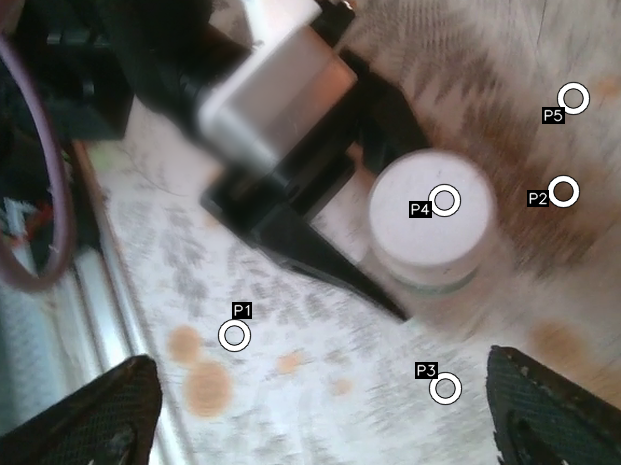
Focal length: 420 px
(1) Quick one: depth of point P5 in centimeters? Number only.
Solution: 29.8
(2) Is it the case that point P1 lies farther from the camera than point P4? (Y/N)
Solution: Y
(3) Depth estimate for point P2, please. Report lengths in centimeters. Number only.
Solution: 28.2
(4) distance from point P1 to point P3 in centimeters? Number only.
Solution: 15.6
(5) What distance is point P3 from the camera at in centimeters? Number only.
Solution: 26.8
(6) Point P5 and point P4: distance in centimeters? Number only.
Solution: 24.7
